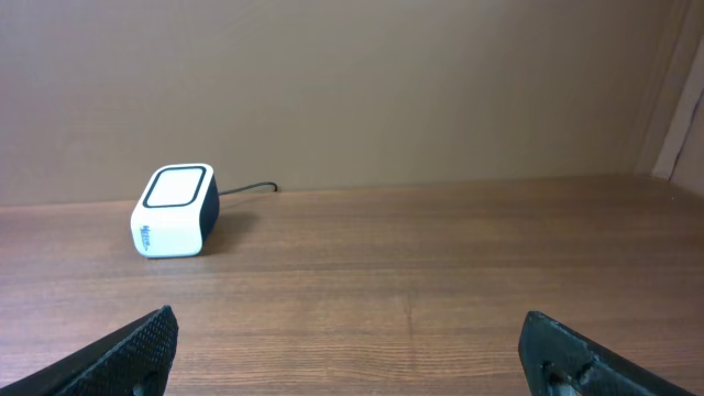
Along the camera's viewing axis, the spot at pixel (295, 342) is 13.0 in out.
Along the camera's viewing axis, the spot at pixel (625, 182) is 23.9 in out.
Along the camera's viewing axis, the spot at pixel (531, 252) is 17.3 in out.
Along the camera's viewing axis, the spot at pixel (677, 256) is 16.4 in out.
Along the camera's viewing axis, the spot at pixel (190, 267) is 17.6 in out.
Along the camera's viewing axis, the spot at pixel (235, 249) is 18.9 in out.
